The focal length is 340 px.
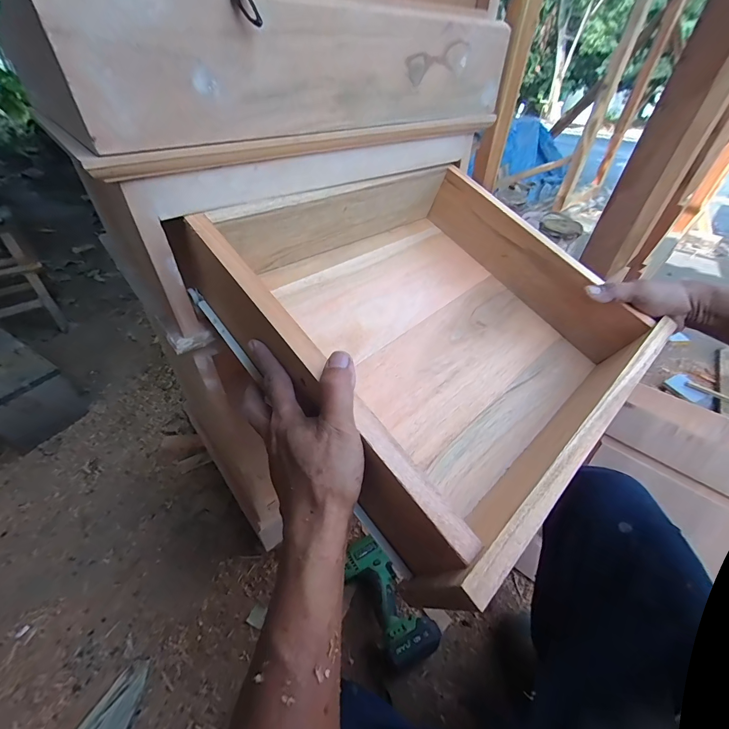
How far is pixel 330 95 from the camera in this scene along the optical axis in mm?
328

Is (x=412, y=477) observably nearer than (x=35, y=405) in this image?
Yes

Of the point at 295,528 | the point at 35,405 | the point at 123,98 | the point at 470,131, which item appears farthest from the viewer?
the point at 35,405

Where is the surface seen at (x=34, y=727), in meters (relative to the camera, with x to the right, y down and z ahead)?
(-0.511, 0.561, 0.531)

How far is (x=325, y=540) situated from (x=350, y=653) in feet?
1.854

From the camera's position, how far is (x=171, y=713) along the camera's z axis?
0.541 metres

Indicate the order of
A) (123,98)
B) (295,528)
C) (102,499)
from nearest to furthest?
1. (295,528)
2. (123,98)
3. (102,499)

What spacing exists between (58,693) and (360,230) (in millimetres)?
874

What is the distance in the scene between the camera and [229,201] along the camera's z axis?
32.8cm

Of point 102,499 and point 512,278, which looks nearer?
point 512,278

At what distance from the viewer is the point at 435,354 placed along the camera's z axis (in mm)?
400

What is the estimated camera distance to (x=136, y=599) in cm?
65.2

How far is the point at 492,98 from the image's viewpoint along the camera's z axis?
47.1 centimetres

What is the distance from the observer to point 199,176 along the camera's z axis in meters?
0.301

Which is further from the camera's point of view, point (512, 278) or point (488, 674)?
point (488, 674)

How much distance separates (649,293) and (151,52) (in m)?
0.513

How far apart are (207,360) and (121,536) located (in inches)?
24.04

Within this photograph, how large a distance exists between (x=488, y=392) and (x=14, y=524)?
1041mm

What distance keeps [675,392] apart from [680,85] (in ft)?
3.277

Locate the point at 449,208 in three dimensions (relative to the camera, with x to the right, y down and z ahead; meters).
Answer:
(0.129, -0.238, 0.522)

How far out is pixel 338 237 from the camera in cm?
44.3

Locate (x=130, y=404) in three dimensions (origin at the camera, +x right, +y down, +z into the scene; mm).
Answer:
(-705, 122, 1032)

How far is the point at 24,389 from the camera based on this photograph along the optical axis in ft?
2.832
